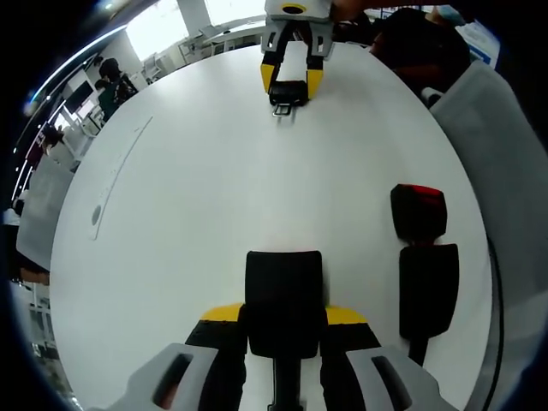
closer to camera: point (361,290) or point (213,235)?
point (361,290)
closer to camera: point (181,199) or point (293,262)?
point (293,262)
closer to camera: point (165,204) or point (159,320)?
point (159,320)
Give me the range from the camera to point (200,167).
19.1cm
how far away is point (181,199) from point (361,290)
19.7cm
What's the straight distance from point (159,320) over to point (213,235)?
11.0cm
